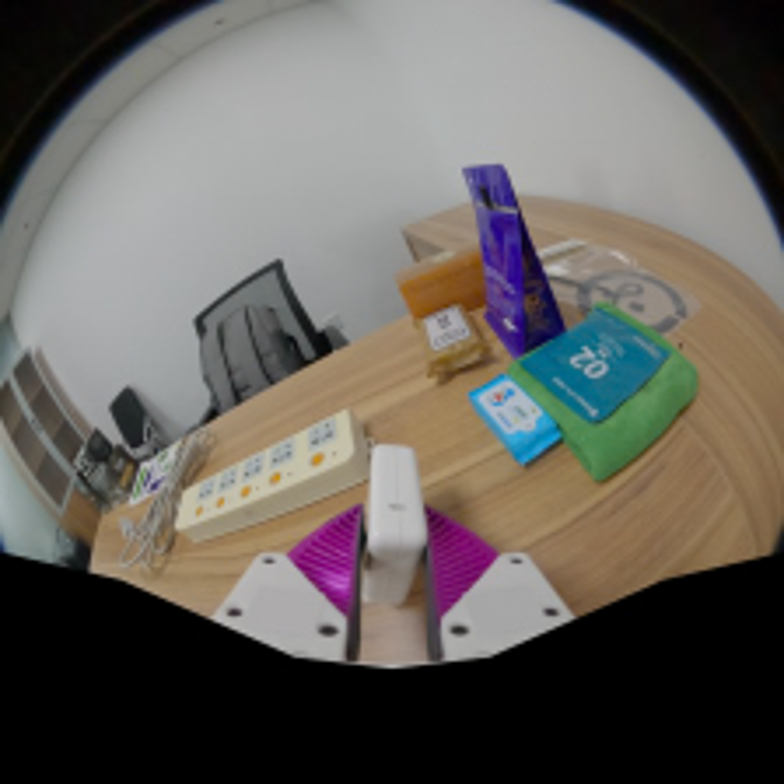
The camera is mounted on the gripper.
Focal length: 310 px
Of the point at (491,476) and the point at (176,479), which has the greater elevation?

point at (176,479)

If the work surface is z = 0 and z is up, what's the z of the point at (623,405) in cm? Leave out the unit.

2.6

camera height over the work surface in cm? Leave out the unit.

20.6

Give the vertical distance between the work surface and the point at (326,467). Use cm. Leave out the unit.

3.4

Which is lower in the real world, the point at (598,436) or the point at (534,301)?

point at (598,436)

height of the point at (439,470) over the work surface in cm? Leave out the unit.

0.0

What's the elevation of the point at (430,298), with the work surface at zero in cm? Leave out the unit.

4.3

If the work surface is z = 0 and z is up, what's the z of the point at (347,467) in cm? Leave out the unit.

2.7

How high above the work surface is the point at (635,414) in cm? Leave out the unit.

2.4

